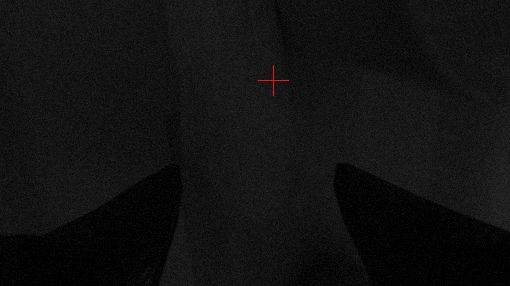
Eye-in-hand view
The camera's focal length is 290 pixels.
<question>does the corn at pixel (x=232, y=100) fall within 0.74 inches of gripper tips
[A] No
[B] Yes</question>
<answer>[A]</answer>
